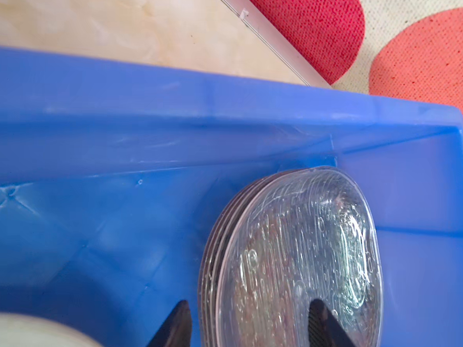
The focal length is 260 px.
(1) Could you work out the full three-part move from my fingertips to the blue plastic bin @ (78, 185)?
[A] right by 81 mm / down by 22 mm / forward by 46 mm
[B] left by 81 mm / up by 22 mm / forward by 46 mm
[C] left by 81 mm / down by 22 mm / forward by 46 mm
[D] right by 81 mm / up by 22 mm / forward by 46 mm
Solution: [B] left by 81 mm / up by 22 mm / forward by 46 mm
